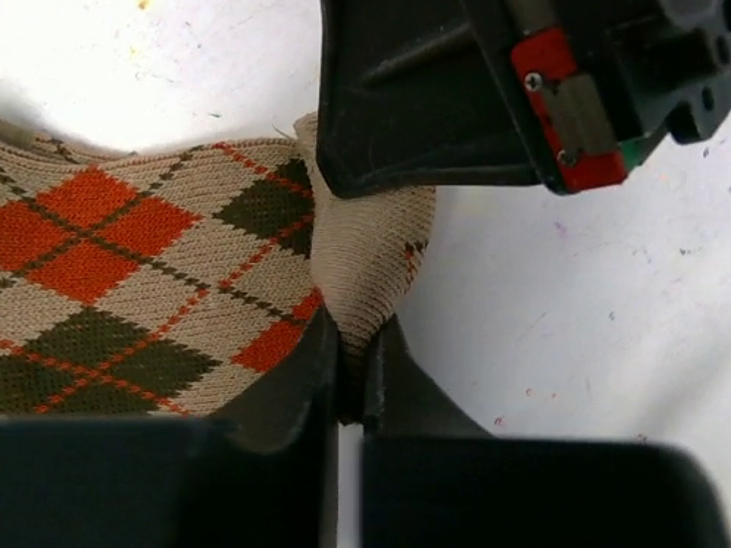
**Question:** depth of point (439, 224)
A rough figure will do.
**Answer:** 163mm.

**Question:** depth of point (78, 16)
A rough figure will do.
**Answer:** 160mm.

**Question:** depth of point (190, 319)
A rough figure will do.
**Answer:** 155mm.

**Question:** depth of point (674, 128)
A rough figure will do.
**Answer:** 69mm.

